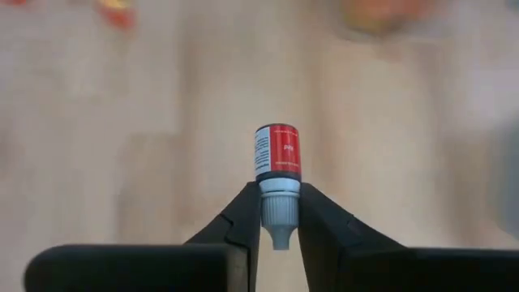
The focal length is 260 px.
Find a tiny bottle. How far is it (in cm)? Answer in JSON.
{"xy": [278, 154], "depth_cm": 10.1}
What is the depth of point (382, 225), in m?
0.232
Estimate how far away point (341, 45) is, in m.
0.271
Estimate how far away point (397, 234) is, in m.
0.232
